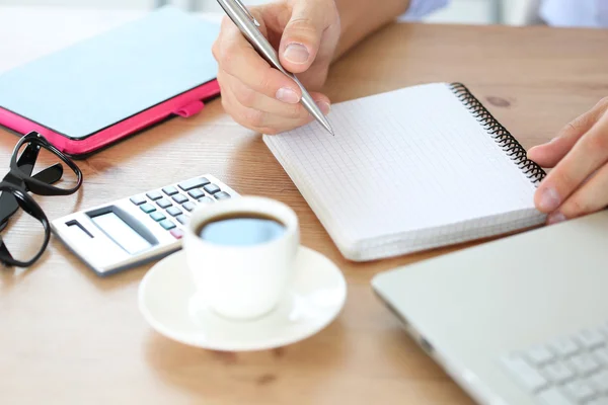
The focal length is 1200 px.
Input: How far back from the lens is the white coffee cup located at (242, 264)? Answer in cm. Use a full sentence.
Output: From the viewpoint of this photo, the white coffee cup located at (242, 264) is 65.5 cm away.
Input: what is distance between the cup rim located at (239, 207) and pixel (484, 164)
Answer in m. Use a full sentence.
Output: From the cup rim located at (239, 207) to pixel (484, 164) it is 0.226 m.
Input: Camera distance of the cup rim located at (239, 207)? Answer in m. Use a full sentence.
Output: The estimated depth of the cup rim located at (239, 207) from the camera is 0.698 m.
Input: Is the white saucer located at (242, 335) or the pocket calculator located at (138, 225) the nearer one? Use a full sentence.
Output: Looking at the white saucer located at (242, 335) and the pocket calculator located at (138, 225), the camera sits closer to the white saucer.
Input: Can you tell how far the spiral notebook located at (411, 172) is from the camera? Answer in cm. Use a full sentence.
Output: From the viewpoint of this photo, the spiral notebook located at (411, 172) is 84.2 cm away.
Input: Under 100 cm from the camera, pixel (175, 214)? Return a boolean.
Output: True
